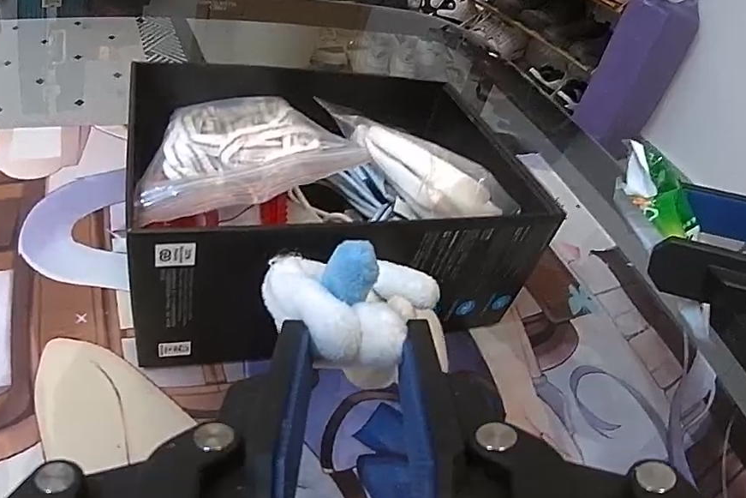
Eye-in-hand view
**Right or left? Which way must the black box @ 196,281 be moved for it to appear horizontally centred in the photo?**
Right

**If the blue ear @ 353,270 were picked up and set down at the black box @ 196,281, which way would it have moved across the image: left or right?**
Left

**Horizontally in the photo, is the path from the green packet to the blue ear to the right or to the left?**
Left

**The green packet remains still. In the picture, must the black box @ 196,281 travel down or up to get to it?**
Up

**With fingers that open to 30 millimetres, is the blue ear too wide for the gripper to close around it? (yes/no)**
No

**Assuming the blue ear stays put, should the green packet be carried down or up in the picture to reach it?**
Down

